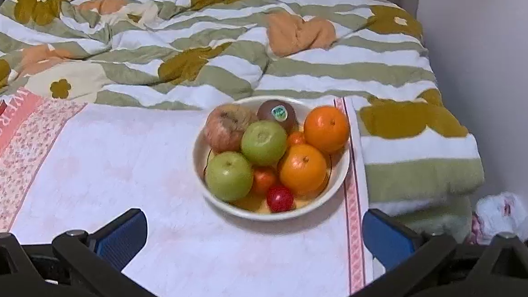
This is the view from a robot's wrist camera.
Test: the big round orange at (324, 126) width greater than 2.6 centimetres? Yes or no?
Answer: Yes.
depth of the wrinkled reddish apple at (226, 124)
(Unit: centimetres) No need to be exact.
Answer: It's 41 centimetres away.
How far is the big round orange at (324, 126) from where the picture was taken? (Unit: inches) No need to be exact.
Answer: Approximately 16 inches.
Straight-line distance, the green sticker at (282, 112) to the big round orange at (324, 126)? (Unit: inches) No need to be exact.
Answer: roughly 3 inches
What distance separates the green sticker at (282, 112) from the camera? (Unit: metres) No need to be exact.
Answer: I'd estimate 0.45 metres.
